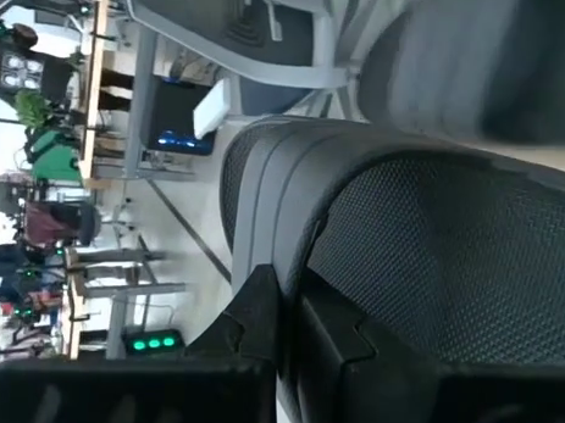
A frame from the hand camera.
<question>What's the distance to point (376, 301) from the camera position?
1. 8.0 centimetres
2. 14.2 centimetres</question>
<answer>2.</answer>
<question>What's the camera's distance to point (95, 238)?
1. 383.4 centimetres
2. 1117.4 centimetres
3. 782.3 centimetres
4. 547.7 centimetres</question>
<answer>1.</answer>
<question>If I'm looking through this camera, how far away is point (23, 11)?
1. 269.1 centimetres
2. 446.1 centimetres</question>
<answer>1.</answer>
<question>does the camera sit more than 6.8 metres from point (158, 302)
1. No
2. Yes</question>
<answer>1.</answer>
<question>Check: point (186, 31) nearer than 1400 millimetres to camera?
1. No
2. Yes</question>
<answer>2.</answer>
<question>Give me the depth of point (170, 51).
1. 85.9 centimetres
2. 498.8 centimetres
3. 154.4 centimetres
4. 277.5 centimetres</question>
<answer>4.</answer>
